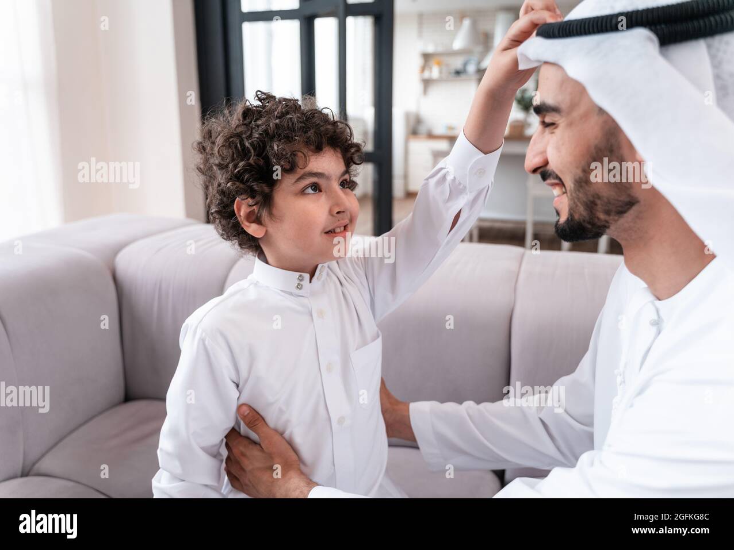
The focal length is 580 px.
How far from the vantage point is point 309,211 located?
1.00m

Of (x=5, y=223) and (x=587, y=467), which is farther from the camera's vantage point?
(x=5, y=223)

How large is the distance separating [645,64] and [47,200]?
11.4ft

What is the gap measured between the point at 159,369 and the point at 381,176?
1697 mm

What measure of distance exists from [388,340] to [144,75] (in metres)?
2.67

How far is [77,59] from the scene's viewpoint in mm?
3372

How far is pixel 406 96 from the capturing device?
1016cm

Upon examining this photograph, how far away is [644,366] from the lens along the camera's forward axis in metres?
0.79

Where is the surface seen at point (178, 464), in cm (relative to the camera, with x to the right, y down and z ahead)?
(-32, 32, 98)

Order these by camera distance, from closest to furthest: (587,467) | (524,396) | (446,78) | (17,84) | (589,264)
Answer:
(587,467), (524,396), (589,264), (17,84), (446,78)

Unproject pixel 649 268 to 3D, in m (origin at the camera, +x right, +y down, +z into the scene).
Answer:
(0.40, -0.01, 0.83)

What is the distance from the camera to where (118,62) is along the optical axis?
3452mm

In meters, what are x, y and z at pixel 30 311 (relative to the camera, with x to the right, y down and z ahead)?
(-0.85, 0.09, 1.45)

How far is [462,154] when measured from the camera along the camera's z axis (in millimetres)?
1040

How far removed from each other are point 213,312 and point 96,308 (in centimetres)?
82

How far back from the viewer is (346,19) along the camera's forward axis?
281cm

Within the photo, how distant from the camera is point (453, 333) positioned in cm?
154

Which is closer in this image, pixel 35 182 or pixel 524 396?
pixel 524 396

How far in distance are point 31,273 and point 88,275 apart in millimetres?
176

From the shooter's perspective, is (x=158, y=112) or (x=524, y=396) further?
(x=158, y=112)

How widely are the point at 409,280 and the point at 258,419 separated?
1.30ft

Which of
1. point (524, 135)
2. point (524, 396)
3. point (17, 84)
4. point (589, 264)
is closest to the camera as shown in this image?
point (524, 396)

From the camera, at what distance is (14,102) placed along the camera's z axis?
10.2ft
